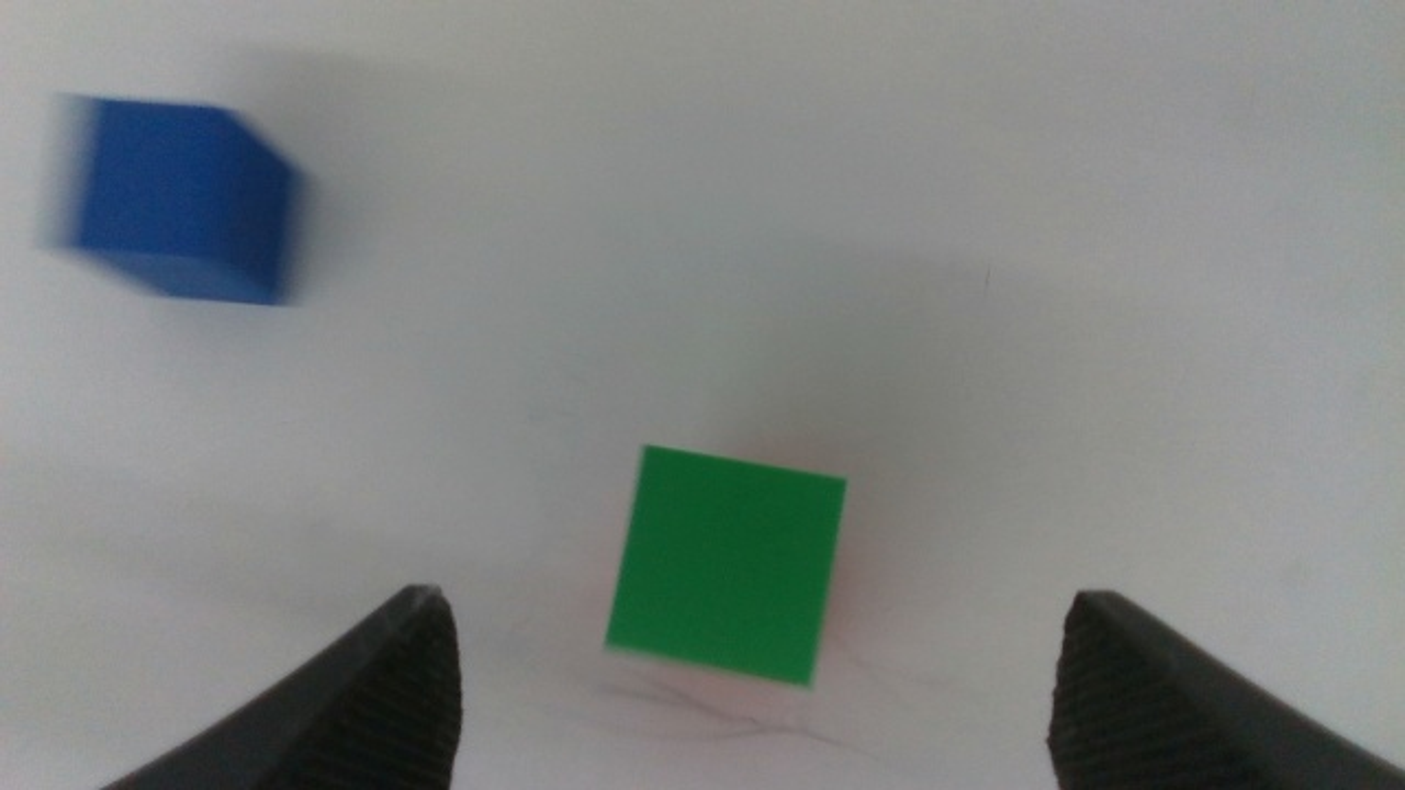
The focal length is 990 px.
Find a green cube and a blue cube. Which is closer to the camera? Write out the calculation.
Green cube: pixel (725, 565), depth: about 23.8 cm
Blue cube: pixel (181, 202), depth: about 31.6 cm
Comparison: 23.8 < 31.6
Answer: green cube
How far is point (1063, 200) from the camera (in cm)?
36.4
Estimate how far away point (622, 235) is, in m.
0.363
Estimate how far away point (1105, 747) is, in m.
0.105
